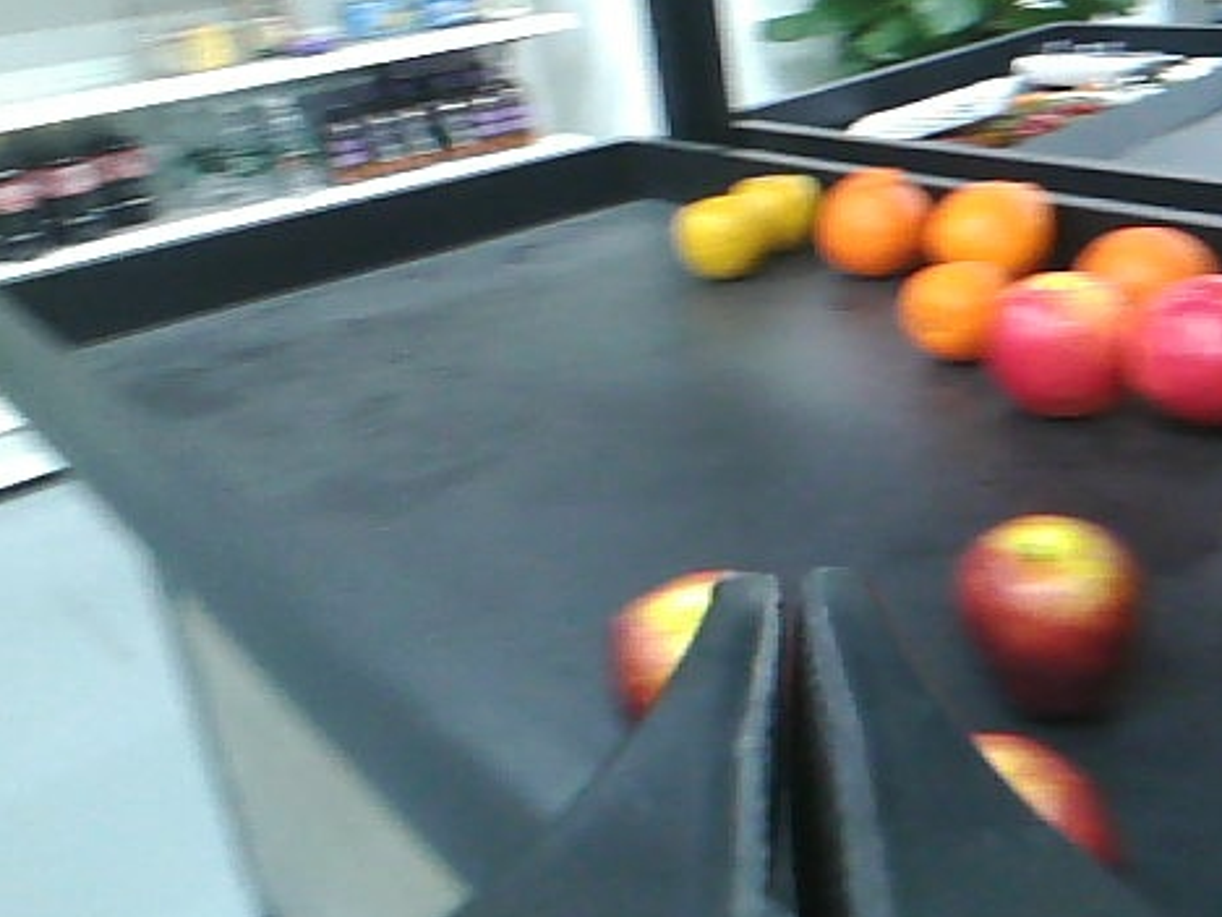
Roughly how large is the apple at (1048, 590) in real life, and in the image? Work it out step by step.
Actual span ≈ 8.2 cm
Edges: (1048, 515), (1048, 717)
Apparent span = 717 - 515 = 202 px
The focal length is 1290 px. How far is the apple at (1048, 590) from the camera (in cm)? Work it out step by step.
Depth = focal length * actual span / apparent span = 1290 * 8.2 / 202 = 52.4 cm
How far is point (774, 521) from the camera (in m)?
0.743
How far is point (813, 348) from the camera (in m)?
1.005
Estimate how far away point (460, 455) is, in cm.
87.2
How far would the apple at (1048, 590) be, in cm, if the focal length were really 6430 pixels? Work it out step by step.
Depth = focal length * actual span / apparent span = 6430 * 8.2 / 202 = 261.0 cm
